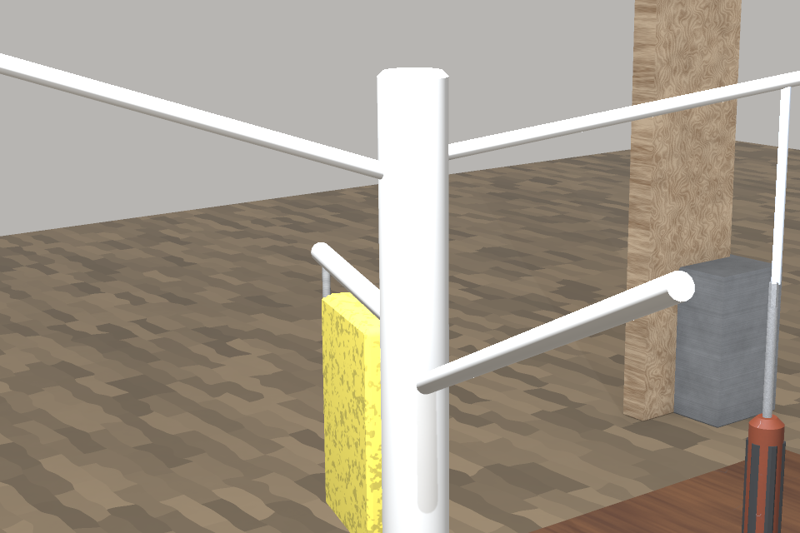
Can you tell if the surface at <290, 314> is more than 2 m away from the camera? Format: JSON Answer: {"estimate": true}
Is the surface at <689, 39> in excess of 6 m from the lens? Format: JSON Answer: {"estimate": false}
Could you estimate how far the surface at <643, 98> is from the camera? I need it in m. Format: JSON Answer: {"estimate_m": 2.69}
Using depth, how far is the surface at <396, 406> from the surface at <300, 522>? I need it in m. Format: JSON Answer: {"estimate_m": 1.89}
